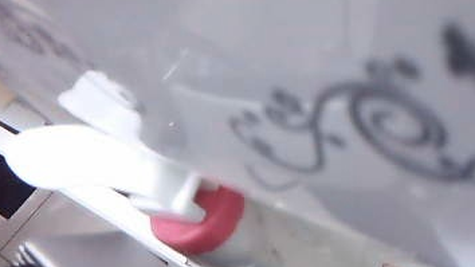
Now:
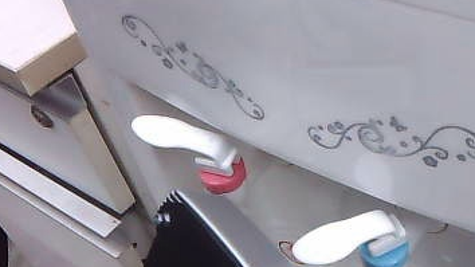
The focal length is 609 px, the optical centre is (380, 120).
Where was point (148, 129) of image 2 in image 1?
[29, 159]
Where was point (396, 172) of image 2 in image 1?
out of view
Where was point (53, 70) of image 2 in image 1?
hidden
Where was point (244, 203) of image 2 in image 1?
[266, 252]
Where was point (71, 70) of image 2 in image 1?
hidden
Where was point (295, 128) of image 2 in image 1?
[209, 125]
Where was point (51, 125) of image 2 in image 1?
hidden
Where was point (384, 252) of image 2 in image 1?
out of view
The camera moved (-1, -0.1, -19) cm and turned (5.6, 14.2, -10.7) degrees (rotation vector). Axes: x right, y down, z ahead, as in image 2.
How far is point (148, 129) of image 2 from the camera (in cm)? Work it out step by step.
In image 1: (29, 159)
Lens distortion: small
Without the rotation = (29, 159) rotated by (-5.6, -14.2, 10.7) degrees = (-222, 137)
Shift in x = -222 - 148 = -370 px
Pixels from centre = -222 - 380 = -602 px
Depth = (focal length × move right - pixels from centre × move ahead) / shift = (609 × (-1) - (-602) × (-19)) / (-370) = (-609 - 11438) / (-370) = -12047 / (-370) = 32.6 cm
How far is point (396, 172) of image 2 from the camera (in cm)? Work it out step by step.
In image 1: out of view, so can't triangulate
Depth ≈ 25.6 cm
